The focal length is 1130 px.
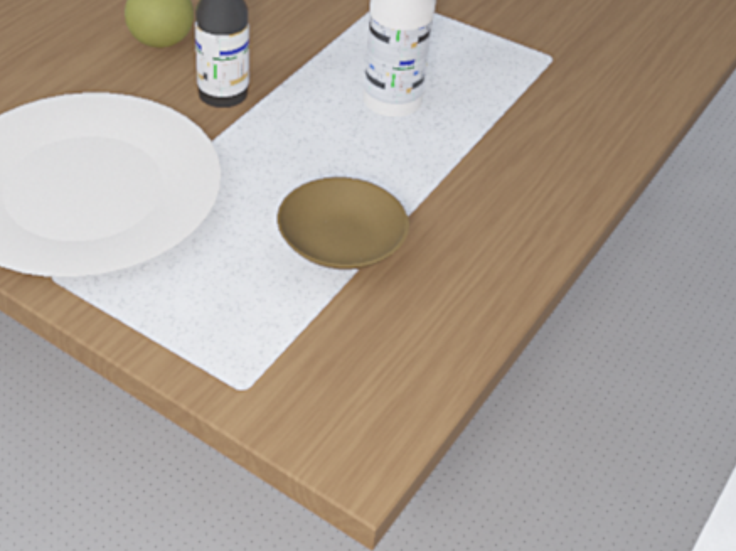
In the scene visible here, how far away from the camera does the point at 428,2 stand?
40.64 inches

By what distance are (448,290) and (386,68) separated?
0.805 feet

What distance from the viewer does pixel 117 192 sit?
3.269ft

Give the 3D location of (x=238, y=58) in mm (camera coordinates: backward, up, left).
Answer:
(-1065, 207, 123)

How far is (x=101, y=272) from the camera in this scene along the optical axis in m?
0.912

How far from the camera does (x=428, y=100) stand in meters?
1.131

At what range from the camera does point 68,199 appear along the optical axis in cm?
98.6

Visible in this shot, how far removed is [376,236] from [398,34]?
19.9 cm

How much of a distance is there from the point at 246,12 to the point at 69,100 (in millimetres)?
193

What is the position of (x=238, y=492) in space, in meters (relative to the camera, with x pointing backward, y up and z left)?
(-1.718, -0.324, 0.195)

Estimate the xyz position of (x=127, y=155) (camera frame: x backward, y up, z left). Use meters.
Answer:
(-1.033, 0.110, 0.223)

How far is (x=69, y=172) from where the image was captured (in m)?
1.011

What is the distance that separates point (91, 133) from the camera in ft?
3.446

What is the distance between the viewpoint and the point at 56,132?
1045 mm

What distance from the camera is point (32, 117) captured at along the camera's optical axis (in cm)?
104.9
